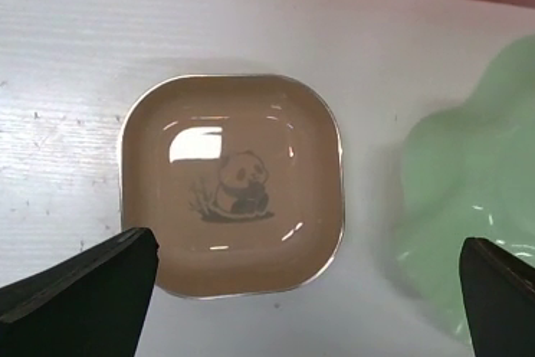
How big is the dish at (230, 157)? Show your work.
True size ≈ 14.5 cm
Edges: (120, 189), (340, 183)
Size in the image = √((340 - 120)² + (189 - 183)²) = 220 px
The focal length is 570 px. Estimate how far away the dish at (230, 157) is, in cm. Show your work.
Distance = focal length · true size / size in the image = 570 · 14.5 / 220 = 37.6 cm
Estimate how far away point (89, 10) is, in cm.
37.7
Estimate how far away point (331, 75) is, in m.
0.418
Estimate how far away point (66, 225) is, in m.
0.371
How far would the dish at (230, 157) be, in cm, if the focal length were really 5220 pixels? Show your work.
Distance = focal length · true size / size in the image = 5220 · 14.5 / 220 = 344.0 cm
